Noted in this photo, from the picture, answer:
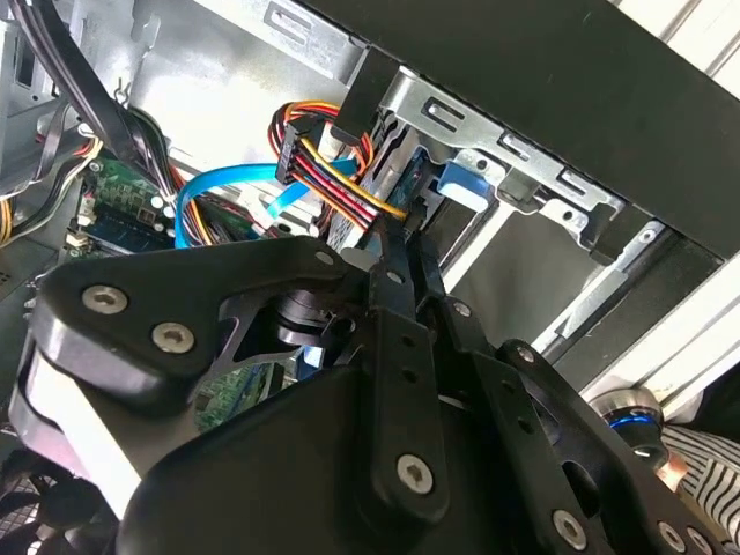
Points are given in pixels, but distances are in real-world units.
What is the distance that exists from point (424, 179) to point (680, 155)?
74 mm

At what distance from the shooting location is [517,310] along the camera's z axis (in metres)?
0.229

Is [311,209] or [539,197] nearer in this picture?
[539,197]

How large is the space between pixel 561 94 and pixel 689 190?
51 mm

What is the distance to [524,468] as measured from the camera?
74mm

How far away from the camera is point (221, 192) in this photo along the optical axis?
0.910ft

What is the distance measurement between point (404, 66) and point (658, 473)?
1.485 ft

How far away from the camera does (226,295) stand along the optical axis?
85 millimetres

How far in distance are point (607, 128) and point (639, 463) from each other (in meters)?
0.084

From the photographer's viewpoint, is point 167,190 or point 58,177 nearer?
point 167,190

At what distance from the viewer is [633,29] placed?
0.111m

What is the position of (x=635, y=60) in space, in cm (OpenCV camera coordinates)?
(6.8, -5.4, 11.5)

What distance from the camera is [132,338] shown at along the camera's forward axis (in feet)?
0.219

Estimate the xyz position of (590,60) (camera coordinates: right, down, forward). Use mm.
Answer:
(56, -54, 115)

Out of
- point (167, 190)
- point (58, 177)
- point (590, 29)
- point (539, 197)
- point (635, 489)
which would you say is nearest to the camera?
point (635, 489)

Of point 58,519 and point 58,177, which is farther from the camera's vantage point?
point 58,519

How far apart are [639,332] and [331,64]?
0.447 feet

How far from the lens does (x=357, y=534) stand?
0.059m

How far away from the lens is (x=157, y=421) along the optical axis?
6.7 centimetres

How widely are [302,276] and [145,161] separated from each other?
0.170 meters

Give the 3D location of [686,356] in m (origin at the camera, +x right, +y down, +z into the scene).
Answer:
(0.280, 0.072, 0.399)

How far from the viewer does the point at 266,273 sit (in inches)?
3.78

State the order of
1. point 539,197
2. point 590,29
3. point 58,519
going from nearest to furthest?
point 590,29, point 539,197, point 58,519
